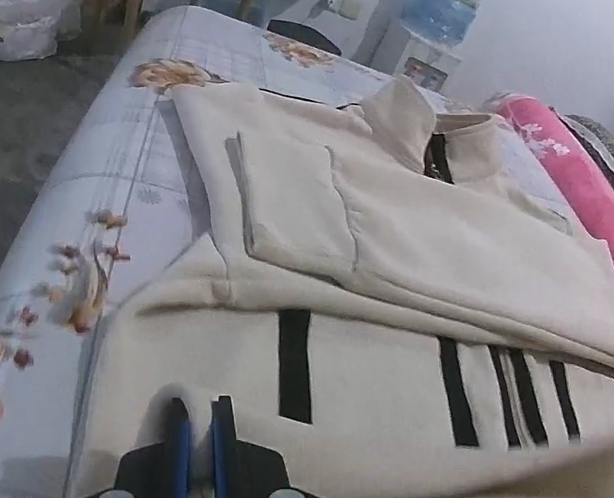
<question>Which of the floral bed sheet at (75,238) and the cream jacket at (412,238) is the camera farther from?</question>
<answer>the cream jacket</answer>
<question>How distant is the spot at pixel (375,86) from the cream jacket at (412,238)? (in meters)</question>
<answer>0.357 m</answer>
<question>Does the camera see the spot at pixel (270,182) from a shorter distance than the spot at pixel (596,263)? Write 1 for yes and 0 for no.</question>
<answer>1</answer>
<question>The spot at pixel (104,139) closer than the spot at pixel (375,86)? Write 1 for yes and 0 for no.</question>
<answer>1</answer>
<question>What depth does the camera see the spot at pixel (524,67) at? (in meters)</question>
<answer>1.981 m</answer>
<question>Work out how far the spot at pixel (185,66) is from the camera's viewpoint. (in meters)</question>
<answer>0.421 m</answer>
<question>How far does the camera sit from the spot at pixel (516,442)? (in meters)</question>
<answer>0.248 m</answer>
